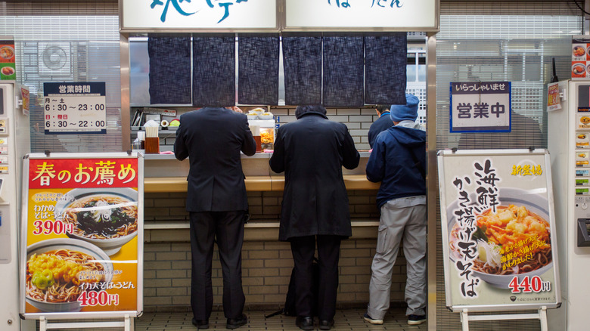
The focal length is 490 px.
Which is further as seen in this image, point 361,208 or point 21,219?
point 361,208

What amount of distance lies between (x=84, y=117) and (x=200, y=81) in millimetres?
938

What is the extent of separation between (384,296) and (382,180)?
1047 mm

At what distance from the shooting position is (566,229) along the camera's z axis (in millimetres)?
3693

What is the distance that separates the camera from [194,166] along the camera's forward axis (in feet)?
13.7

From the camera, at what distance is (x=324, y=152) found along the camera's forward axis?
13.8 feet

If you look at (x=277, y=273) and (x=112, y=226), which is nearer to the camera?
(x=112, y=226)

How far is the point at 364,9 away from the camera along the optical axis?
3.67m

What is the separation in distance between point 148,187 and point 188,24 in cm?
153

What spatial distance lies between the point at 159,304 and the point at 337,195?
2.06 m

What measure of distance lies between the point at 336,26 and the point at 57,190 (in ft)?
7.80

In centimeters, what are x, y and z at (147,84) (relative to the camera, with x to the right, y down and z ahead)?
(-226, -124, 747)

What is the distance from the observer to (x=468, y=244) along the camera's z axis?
11.8 ft

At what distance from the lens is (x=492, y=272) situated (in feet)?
11.7

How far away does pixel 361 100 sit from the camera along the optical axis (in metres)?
4.04

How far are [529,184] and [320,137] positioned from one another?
168 centimetres

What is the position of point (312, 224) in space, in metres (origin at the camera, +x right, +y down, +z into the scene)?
(0.15, 0.51, 4.16)

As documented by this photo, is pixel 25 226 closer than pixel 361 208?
Yes

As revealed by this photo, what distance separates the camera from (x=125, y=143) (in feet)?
12.6

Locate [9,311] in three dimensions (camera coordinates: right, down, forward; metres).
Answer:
(-2.08, 1.06, 3.55)

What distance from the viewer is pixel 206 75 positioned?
3.96 m
